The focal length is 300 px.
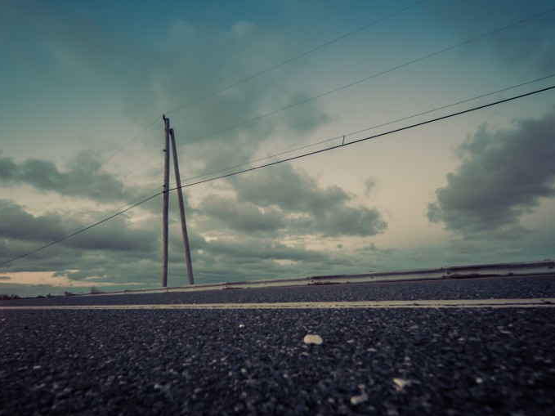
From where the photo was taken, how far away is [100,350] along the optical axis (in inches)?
83.5

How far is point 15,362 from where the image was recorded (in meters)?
1.86

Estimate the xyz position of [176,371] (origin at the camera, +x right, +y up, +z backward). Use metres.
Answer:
(-0.57, -0.91, -1.60)

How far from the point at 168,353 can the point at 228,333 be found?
57cm

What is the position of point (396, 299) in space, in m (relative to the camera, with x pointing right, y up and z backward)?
(1.46, -1.18, -3.86)

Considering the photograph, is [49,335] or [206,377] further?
[49,335]

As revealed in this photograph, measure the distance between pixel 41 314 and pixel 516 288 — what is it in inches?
275

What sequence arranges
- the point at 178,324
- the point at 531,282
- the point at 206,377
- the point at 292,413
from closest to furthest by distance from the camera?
the point at 292,413 < the point at 206,377 < the point at 178,324 < the point at 531,282

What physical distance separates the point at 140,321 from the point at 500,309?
3.50 m

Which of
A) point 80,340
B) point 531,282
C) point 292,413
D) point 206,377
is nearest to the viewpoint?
point 292,413

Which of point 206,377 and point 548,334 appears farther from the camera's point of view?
point 548,334

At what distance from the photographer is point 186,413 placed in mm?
1147

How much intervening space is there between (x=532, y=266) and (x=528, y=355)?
346 inches

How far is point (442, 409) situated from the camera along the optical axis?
3.70 feet

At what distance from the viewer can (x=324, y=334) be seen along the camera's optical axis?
7.27ft

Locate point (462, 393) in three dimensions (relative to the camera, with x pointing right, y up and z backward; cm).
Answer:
(72, -75, -122)

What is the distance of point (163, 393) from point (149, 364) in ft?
1.54

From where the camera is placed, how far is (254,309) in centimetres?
362

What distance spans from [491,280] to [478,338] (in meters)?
5.47

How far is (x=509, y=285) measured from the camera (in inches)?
187

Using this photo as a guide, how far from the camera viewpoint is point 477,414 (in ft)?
3.48

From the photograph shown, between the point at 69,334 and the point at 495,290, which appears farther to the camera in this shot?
the point at 495,290

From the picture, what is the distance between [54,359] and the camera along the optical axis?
1.93 metres
